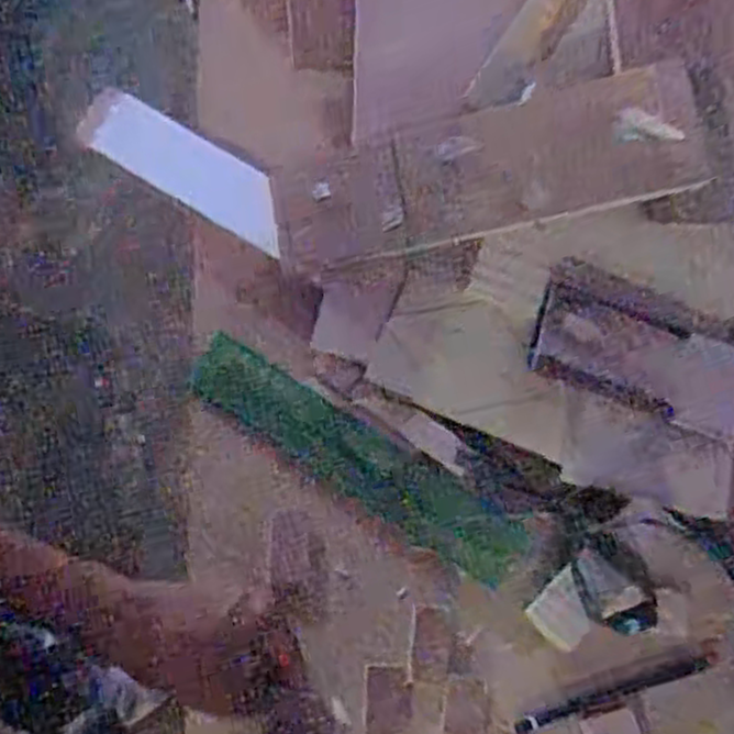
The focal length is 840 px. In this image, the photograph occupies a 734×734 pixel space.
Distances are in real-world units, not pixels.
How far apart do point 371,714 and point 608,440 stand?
0.753 feet

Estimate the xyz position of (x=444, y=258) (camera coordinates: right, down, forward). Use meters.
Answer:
(0.050, -0.070, 0.562)

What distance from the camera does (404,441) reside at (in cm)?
56.3

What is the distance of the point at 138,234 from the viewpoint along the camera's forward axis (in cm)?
50.7

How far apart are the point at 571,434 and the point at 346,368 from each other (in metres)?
0.152

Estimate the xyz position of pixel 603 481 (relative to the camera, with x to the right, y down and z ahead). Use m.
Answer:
(0.151, 0.074, 0.550)

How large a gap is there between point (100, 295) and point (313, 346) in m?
0.155

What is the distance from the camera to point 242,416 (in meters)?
0.549

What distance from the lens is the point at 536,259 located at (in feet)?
1.818

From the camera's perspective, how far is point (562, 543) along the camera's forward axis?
0.545m

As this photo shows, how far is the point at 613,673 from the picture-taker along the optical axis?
528 mm

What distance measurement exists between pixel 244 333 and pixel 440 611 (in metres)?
0.222

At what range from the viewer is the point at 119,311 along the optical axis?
474mm

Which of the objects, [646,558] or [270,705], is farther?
[646,558]

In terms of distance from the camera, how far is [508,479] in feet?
1.829

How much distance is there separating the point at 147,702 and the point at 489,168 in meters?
0.381

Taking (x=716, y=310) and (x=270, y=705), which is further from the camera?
(x=716, y=310)

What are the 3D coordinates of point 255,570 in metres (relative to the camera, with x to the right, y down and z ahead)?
(-0.068, 0.125, 0.507)

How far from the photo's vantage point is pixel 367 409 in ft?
1.850

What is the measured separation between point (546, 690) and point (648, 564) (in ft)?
0.334

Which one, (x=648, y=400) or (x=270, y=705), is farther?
(x=648, y=400)
